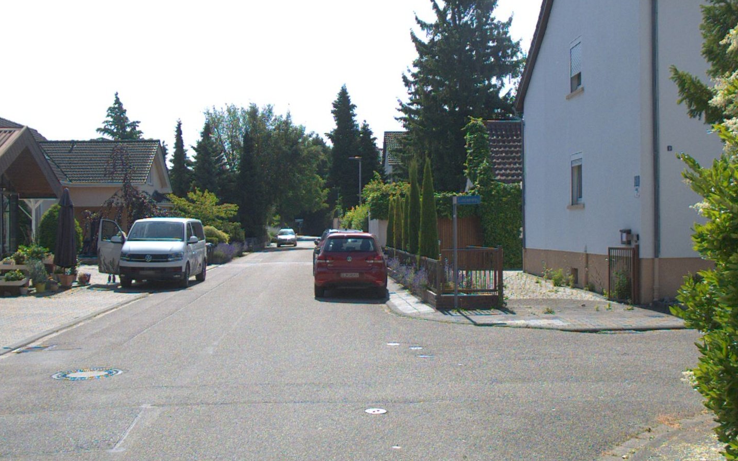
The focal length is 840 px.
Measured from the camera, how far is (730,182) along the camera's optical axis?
4912mm

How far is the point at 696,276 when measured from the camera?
5.43 metres

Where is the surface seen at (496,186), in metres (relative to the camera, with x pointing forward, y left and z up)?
(31.15, -4.72, 1.57)

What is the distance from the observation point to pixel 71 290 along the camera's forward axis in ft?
74.2

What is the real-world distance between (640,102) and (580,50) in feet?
13.5

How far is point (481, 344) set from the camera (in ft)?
37.7

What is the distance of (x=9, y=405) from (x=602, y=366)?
6.39 metres

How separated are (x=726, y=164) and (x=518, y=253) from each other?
26.8 meters

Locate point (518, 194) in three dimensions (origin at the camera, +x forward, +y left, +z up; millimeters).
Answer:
(31164, -5519, 1272)

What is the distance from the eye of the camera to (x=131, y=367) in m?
9.84

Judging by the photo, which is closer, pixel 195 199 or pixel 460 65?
pixel 195 199

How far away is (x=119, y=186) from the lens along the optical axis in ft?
149

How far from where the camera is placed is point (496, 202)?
30941 millimetres

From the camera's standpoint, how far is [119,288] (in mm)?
23433

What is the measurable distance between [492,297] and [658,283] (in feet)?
10.9

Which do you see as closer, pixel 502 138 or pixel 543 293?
pixel 543 293

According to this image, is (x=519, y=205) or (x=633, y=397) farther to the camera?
(x=519, y=205)

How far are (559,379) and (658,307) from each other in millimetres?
8085

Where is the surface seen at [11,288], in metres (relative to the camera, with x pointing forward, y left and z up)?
(21.50, 9.28, -1.43)

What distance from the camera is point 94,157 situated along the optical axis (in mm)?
48025

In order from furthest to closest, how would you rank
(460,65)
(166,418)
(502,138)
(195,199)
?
(460,65) → (195,199) → (502,138) → (166,418)

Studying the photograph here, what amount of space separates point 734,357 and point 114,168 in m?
36.8

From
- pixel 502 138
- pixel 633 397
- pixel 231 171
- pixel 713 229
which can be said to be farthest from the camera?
pixel 231 171
